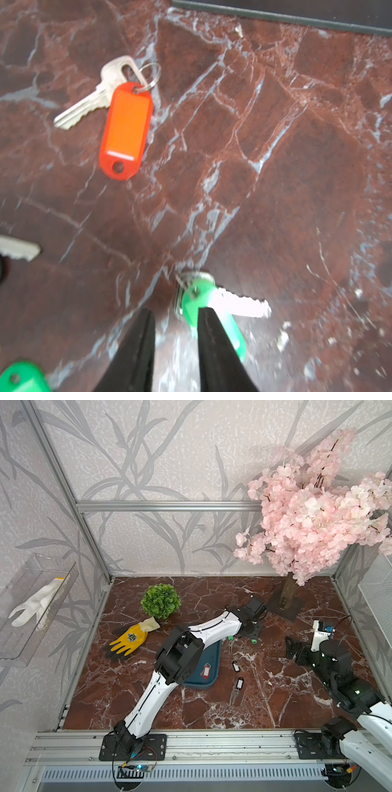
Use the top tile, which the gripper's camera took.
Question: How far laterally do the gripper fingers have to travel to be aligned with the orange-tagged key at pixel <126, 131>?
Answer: 2.6 centimetres to the left.

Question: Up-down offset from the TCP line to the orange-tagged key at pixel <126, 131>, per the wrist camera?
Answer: 6.3 centimetres up.

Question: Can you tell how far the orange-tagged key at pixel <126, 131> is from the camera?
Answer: 11.6 centimetres.

